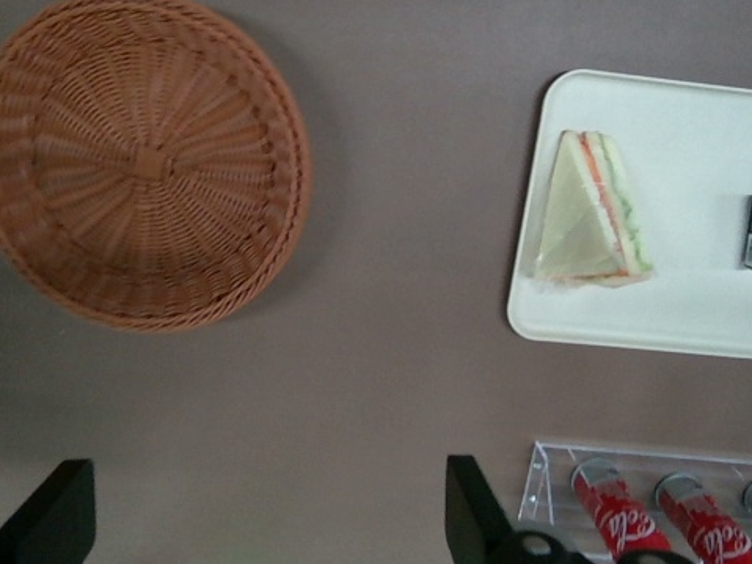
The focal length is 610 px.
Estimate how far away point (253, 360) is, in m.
0.623
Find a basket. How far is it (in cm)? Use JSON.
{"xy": [138, 159], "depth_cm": 55.2}
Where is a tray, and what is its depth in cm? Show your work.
Location: (704, 146)
Endpoints: (679, 350), (702, 86)
Apparent size = sqrt((702 - 679)^2 + (350 - 86)^2) = 265 px
True size: about 26.8 cm
Distance = focal length * true size / apparent size = 610 * 26.8 / 265 = 61.7 cm
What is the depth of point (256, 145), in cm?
55.3
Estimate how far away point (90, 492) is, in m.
0.138
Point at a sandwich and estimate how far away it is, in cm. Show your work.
Location: (592, 244)
Endpoints: (592, 282), (605, 135)
Apparent size = sqrt((605 - 592)^2 + (282 - 135)^2) = 148 px
True size: about 13.9 cm
Distance = focal length * true size / apparent size = 610 * 13.9 / 148 = 57.3 cm
